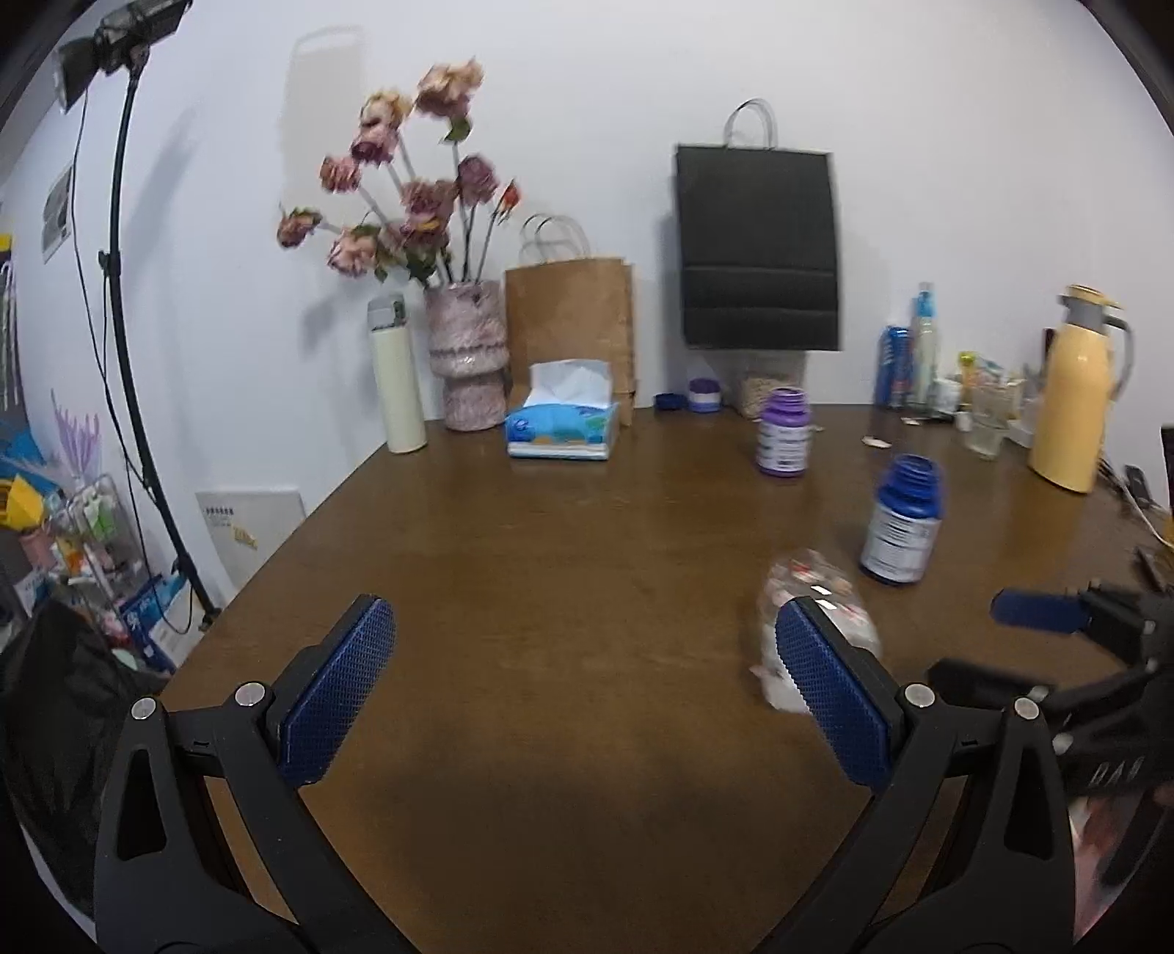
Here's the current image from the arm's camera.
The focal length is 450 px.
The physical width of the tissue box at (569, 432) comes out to 69 mm.
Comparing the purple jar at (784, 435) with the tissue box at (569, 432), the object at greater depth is the tissue box.
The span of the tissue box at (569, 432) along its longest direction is 141 mm.
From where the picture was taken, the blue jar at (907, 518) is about 278 mm away.
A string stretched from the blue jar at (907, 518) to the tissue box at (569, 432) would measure 396 mm.
